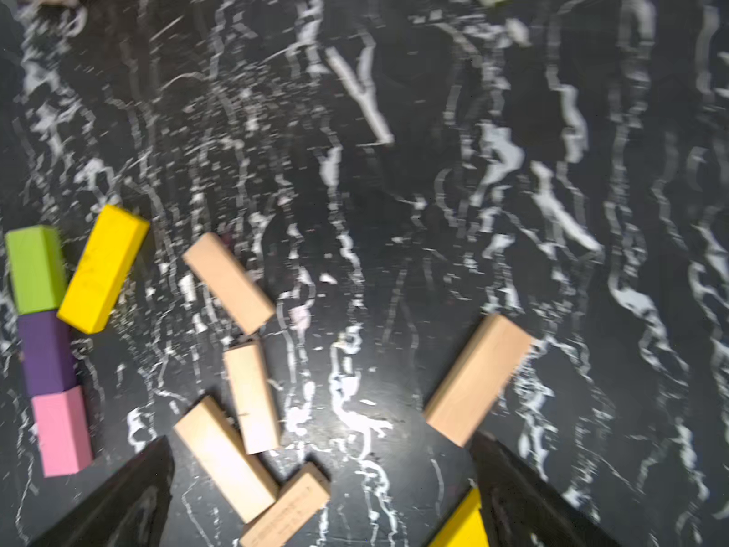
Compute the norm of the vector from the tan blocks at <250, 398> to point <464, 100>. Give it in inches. 10.3
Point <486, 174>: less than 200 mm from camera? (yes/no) no
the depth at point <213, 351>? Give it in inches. 9.1
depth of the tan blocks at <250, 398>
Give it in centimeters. 22.1
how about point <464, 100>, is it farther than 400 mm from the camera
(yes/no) no
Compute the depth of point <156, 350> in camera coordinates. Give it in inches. 9.0
